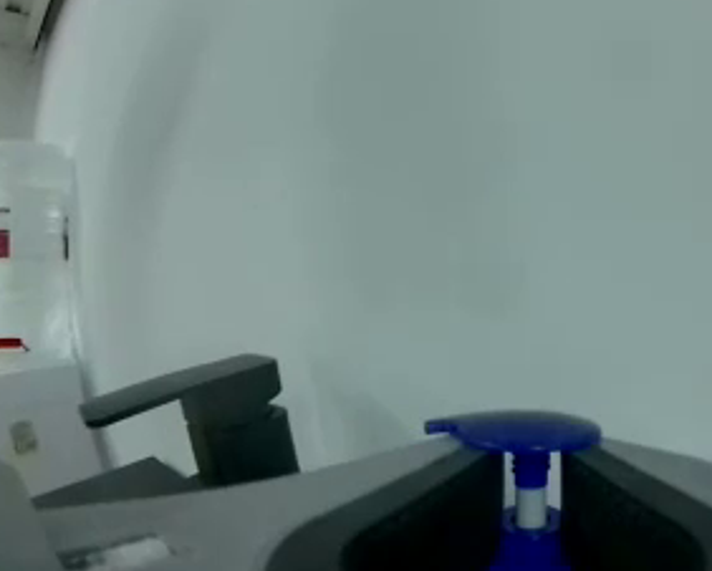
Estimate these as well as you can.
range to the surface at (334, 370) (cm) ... 24.8
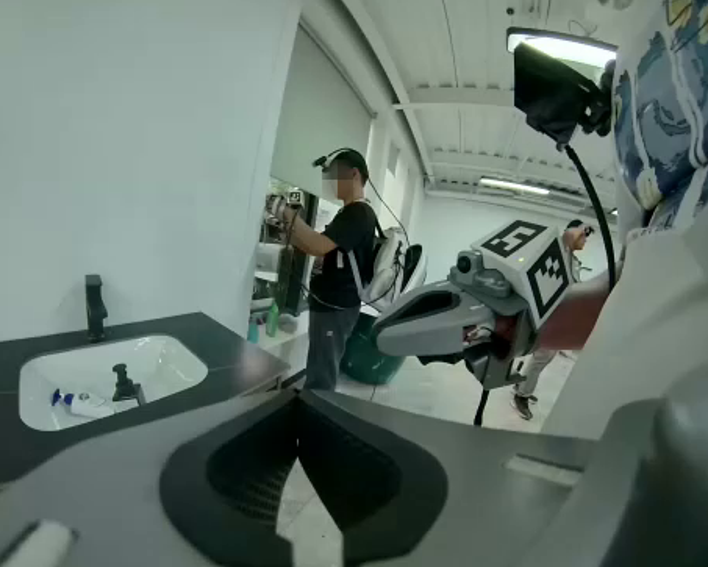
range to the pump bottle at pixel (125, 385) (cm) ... 37.8
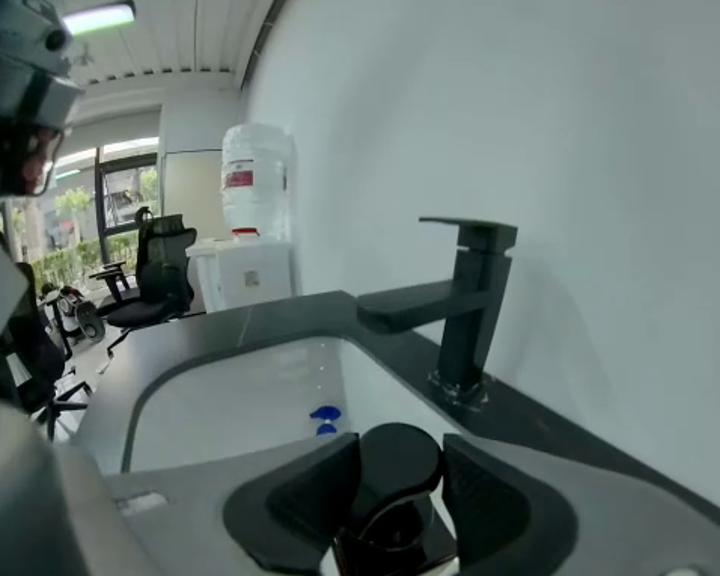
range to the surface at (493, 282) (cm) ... 17.8
